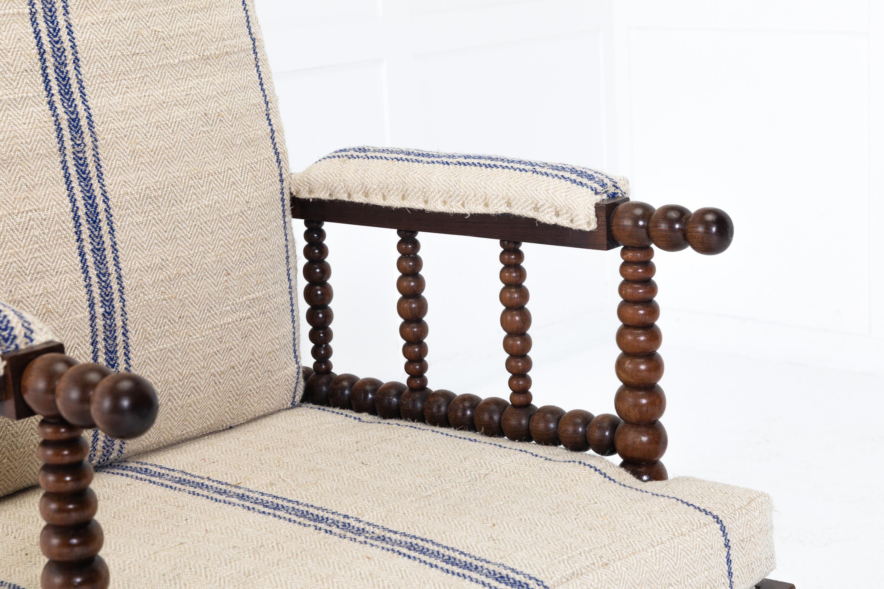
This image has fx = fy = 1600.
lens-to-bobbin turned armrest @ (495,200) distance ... 1.53 m
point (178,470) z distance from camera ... 1.52 m
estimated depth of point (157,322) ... 1.59 m
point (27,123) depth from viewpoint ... 1.51 m
